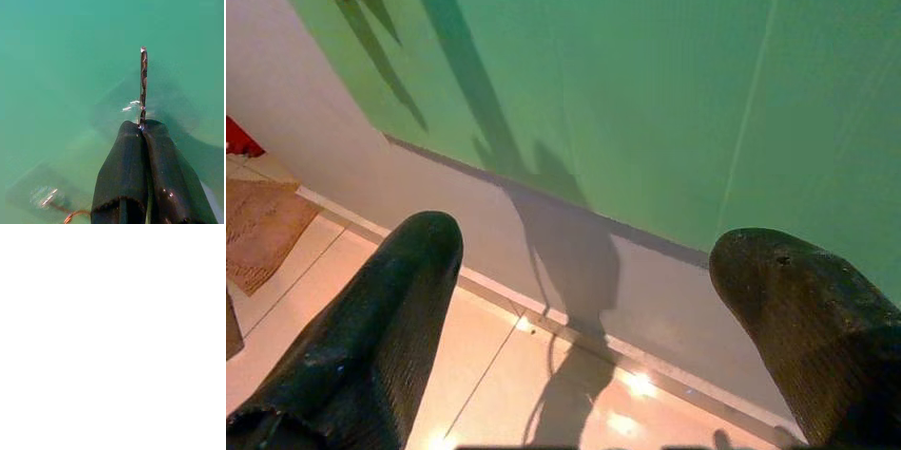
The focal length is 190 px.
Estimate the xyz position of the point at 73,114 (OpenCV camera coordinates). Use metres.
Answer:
(-0.022, 0.001, 0.112)

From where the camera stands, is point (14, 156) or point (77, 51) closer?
point (77, 51)

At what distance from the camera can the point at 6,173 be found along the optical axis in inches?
5.46

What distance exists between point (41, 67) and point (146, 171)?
72mm

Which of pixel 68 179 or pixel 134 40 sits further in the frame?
pixel 68 179

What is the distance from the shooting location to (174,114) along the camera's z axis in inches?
4.34

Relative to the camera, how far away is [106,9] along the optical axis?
0.277 ft

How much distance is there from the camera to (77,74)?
100 mm

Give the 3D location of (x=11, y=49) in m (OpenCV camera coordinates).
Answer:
(-0.048, -0.030, 0.095)

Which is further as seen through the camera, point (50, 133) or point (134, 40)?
point (50, 133)

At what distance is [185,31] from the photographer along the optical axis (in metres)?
0.087

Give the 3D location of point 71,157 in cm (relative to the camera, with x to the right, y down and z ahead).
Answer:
(-2.7, 3.1, 13.0)

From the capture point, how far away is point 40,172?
138mm

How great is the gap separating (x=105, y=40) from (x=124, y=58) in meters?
0.012

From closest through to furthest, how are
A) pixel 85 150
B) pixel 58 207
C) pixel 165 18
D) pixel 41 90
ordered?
pixel 165 18
pixel 41 90
pixel 85 150
pixel 58 207

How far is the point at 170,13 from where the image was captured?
0.274 feet

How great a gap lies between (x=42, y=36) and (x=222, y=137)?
0.120 metres

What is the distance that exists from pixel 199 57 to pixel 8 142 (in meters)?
0.122

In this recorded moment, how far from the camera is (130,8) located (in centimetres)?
8.4

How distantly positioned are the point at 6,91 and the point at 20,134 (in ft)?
0.094

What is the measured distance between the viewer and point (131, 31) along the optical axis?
88 millimetres

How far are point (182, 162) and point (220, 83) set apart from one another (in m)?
0.060

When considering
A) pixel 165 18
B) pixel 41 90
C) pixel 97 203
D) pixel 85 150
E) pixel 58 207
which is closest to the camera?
pixel 97 203
